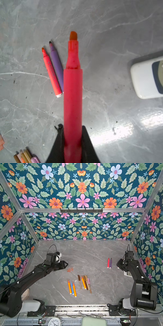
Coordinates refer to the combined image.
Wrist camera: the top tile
the point at <56, 30> range from camera: 8.3 inches
farther-by the point at <0, 68> vs the point at <154, 99>: 5.4 inches
camera proximity the red pen @ <73, 91> vs the point at <7, 128>: The red pen @ <73, 91>
the point at <44, 94> vs the point at <120, 40> nearer camera: The point at <120, 40>
the point at <38, 70> depth from viewpoint: 9.6 inches
